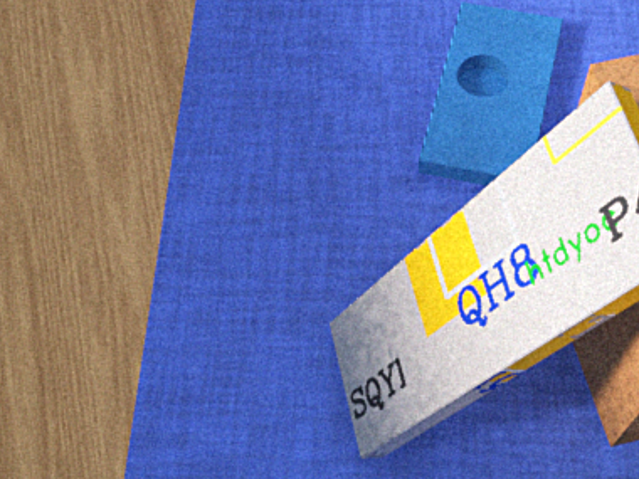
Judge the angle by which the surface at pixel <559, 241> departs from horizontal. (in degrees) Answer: ~53 deg
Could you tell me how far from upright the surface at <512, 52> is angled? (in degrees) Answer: ~90 deg
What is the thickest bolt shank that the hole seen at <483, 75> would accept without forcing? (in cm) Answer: ~2.2 cm
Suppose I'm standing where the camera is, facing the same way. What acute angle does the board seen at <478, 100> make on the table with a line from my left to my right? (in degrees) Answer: ~74 deg
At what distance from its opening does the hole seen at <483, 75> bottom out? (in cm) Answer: ~0.8 cm
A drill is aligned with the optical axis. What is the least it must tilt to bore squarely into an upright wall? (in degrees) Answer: ~60 deg
